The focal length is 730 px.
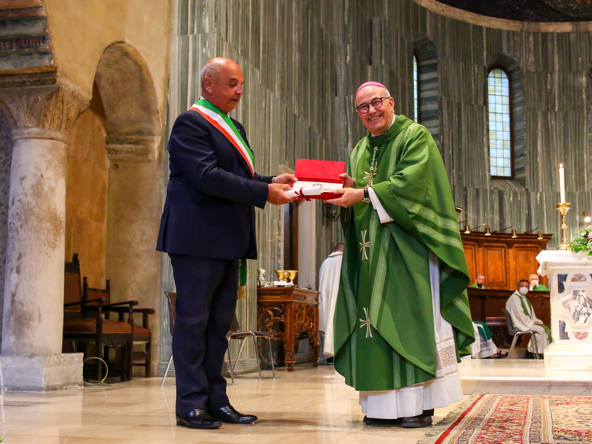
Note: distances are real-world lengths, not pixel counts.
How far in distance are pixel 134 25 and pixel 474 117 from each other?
511 inches

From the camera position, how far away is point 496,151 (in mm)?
18973

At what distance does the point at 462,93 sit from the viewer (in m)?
18.5

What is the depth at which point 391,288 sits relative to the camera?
11.7 feet

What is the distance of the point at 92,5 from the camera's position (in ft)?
21.2

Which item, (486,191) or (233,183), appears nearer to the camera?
(233,183)

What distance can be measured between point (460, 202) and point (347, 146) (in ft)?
17.9

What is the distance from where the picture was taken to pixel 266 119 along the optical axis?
9213 mm

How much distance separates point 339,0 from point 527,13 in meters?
7.50

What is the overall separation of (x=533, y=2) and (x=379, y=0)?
211 inches

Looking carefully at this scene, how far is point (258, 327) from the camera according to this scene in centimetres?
892

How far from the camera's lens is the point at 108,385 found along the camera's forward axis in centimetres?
627

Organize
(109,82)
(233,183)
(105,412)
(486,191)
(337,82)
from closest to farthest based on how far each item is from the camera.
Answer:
1. (233,183)
2. (105,412)
3. (109,82)
4. (337,82)
5. (486,191)

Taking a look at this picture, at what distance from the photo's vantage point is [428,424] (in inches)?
137

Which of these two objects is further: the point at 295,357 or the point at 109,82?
the point at 295,357

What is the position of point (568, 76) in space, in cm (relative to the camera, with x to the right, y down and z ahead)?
(712, -381, 1893)

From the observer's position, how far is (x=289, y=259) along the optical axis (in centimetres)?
1163

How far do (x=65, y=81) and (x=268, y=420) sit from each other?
3582 mm

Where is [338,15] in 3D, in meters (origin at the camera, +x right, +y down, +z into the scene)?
(0.82, -3.93, 13.86)

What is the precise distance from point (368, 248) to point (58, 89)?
3373 mm

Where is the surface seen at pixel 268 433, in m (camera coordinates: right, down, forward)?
(-0.12, 0.91, 3.15)

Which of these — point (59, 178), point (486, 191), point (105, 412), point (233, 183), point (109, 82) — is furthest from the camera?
point (486, 191)

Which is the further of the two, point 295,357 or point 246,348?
point 295,357
